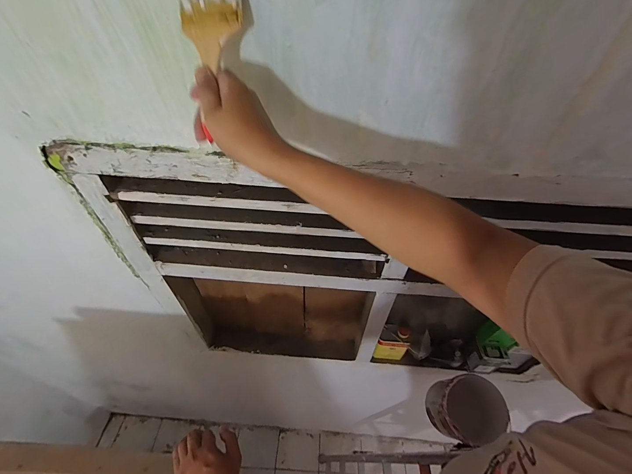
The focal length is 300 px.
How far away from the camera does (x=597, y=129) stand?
1.311 feet

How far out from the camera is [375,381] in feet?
7.954

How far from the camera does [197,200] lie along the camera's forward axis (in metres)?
0.576

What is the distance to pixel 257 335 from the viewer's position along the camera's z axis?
1.187 m

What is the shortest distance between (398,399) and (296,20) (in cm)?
262.7

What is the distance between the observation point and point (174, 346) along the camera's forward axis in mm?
2207

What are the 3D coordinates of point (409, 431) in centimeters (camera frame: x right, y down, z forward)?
(73.5, 152.4, 232.3)

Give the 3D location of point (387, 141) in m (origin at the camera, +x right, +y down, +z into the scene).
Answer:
(0.105, -0.140, 0.435)

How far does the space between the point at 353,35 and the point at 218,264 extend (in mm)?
559

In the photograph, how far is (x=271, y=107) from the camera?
16.12 inches

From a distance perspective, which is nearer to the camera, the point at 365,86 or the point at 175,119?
the point at 365,86

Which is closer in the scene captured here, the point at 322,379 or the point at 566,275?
the point at 566,275

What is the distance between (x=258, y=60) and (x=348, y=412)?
8.664 ft

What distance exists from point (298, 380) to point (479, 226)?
256.8 centimetres

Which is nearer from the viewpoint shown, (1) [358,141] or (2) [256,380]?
(1) [358,141]

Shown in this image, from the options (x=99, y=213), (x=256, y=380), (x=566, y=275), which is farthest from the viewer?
(x=256, y=380)

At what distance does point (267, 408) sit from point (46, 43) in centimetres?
264.8

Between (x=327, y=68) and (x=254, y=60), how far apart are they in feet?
0.301

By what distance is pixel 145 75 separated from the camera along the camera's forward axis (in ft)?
1.300

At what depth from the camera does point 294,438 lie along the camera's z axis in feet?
7.780

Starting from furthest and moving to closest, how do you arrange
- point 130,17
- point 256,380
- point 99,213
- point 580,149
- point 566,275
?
1. point 256,380
2. point 99,213
3. point 580,149
4. point 130,17
5. point 566,275

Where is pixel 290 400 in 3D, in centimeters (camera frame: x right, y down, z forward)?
(-21.3, 137.4, 248.1)

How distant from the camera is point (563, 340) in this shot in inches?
8.78
